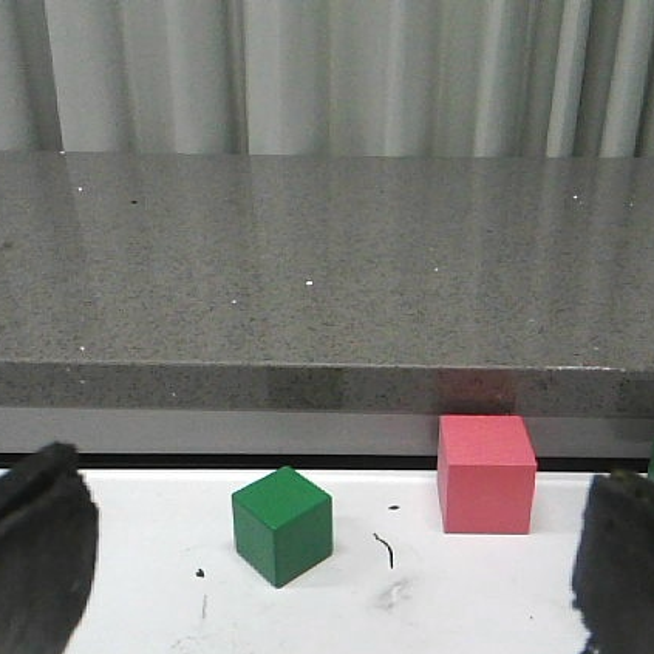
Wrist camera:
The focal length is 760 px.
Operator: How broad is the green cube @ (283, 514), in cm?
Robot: About 7.4 centimeters
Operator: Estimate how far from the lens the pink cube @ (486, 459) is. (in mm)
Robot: About 509 millimeters
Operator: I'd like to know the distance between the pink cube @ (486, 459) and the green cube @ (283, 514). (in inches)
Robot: About 5.5 inches
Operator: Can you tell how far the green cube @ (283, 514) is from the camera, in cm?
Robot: About 47.8 centimeters
